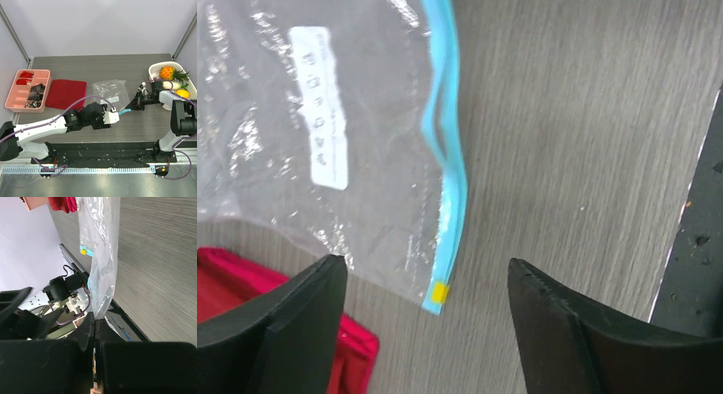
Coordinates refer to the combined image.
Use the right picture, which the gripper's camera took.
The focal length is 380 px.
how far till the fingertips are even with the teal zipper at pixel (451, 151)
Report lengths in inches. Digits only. 5.5
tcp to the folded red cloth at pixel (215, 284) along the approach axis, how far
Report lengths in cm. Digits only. 9.6
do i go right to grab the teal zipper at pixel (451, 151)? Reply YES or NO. YES.
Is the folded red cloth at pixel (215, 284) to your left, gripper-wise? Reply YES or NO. YES.
